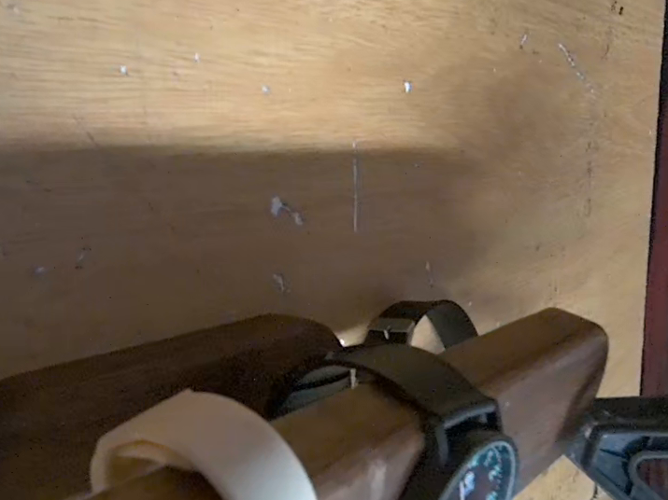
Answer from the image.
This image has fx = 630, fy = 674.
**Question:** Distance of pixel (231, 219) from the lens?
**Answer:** 19.8 cm

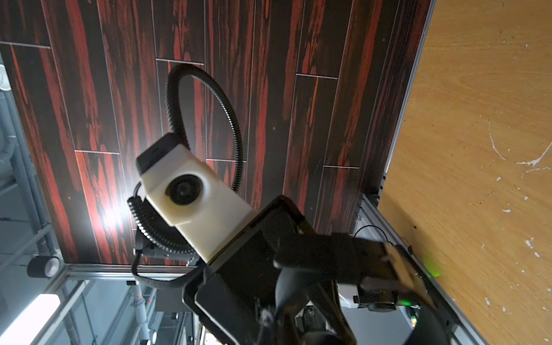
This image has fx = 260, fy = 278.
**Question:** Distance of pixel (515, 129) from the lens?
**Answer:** 37.8 cm

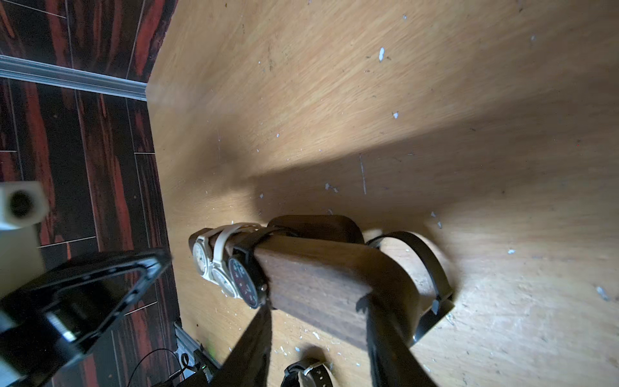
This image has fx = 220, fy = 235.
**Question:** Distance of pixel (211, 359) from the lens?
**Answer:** 50.6 cm

